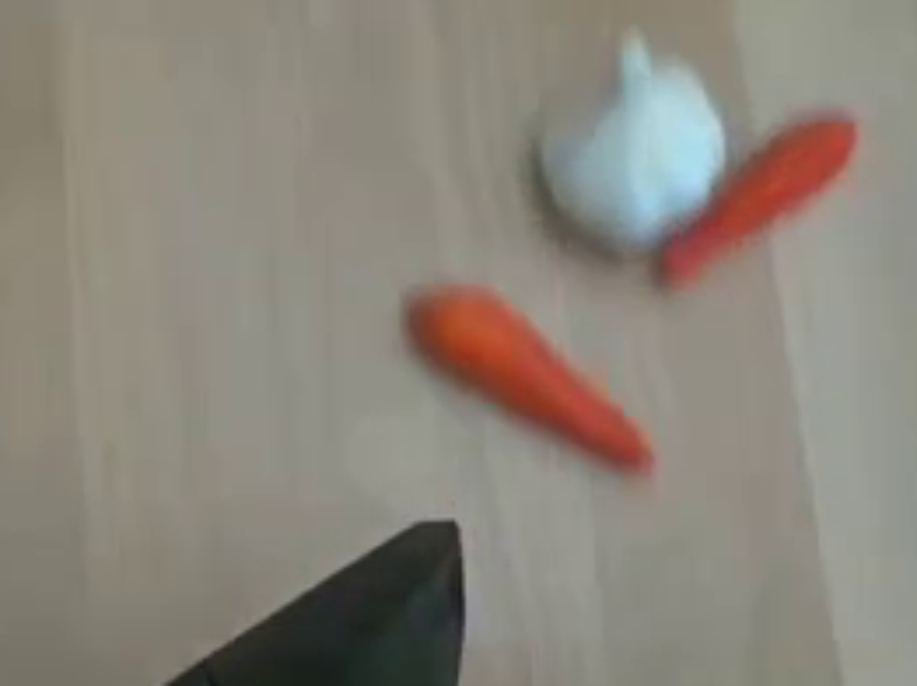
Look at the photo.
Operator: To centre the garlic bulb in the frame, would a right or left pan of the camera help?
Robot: right
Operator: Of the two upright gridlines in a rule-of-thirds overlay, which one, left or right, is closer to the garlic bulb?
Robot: right
